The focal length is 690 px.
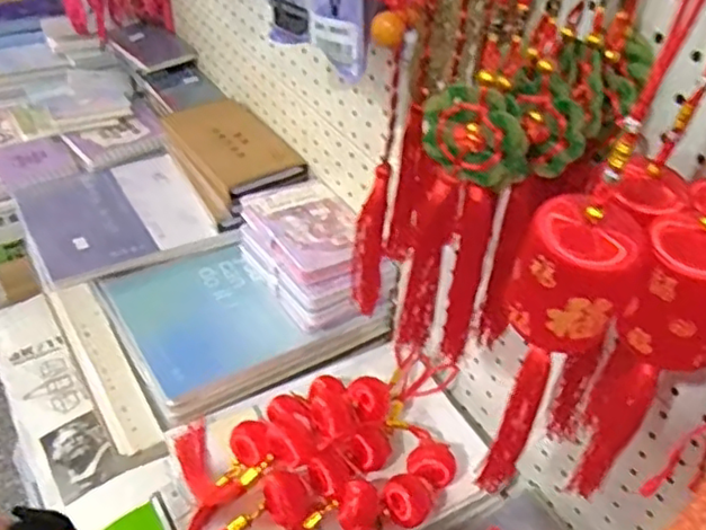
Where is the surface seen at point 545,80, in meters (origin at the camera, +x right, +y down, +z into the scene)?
(0.096, -0.091, 0.339)

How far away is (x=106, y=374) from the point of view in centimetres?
72.6

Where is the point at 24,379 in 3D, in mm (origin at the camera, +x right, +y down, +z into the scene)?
(-444, 155, 951)

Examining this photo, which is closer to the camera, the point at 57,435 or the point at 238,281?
the point at 238,281

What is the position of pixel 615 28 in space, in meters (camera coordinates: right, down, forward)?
(0.137, -0.123, 0.355)

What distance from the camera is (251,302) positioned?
0.758 m

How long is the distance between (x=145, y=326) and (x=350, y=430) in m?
0.255

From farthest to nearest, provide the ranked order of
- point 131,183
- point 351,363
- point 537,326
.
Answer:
1. point 131,183
2. point 351,363
3. point 537,326

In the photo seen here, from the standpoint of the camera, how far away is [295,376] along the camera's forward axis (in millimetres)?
705

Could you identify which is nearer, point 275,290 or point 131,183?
point 275,290

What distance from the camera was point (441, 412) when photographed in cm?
66.5

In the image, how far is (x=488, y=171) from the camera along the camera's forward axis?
0.353 m

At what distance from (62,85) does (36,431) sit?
0.493 metres

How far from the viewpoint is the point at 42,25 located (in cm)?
111.7

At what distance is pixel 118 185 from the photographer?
82.6cm

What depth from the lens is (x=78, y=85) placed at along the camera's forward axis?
1.029 metres

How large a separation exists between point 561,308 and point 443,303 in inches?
6.21

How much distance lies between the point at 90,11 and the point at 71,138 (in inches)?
9.38

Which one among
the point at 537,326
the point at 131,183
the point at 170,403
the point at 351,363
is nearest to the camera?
the point at 537,326

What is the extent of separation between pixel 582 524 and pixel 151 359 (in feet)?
1.393

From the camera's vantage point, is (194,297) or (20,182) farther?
(20,182)

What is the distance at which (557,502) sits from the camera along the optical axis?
60.4 centimetres

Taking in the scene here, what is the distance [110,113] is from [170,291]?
32.4 cm
